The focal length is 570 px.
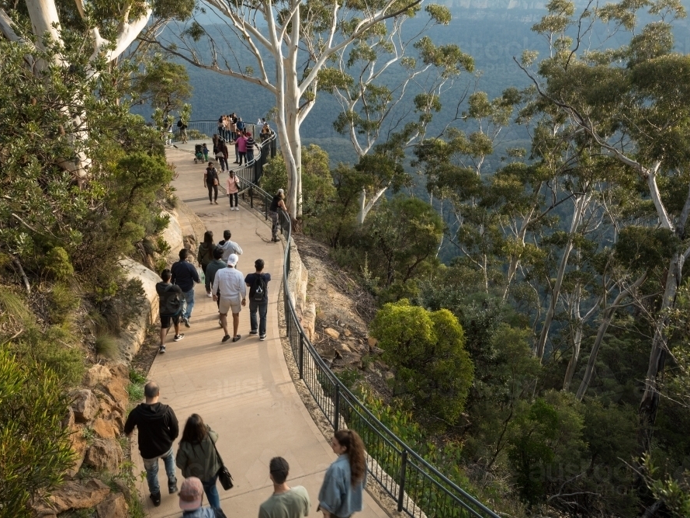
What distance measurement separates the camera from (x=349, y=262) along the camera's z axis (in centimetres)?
2028

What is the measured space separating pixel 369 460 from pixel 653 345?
13.8 meters

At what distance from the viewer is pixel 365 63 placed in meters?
29.9

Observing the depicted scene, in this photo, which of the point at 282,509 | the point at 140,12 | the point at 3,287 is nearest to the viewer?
the point at 282,509

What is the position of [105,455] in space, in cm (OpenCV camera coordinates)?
(-245, 202, 582)

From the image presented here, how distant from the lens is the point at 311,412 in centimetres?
757

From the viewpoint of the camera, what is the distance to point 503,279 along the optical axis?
30.9 metres

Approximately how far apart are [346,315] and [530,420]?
5075mm

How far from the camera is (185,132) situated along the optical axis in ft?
92.7

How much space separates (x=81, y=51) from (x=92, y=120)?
3.97 ft

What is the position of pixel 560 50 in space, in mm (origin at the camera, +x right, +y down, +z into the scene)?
(10312, -9950, 27706)

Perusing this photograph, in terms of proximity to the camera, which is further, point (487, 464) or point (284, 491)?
point (487, 464)

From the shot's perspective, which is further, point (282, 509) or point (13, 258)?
point (13, 258)

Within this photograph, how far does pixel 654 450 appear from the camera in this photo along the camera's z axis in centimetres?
1760

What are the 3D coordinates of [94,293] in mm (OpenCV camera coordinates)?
(-3864, 538, 8736)

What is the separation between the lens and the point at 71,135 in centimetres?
850

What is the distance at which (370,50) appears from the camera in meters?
27.6

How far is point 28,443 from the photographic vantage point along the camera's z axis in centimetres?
357

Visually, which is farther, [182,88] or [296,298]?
[182,88]

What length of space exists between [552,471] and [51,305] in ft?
41.0

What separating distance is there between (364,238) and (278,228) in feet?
27.6

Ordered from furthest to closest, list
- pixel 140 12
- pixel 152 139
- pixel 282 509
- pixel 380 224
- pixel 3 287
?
pixel 380 224
pixel 140 12
pixel 152 139
pixel 3 287
pixel 282 509

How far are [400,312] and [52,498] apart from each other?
871 cm
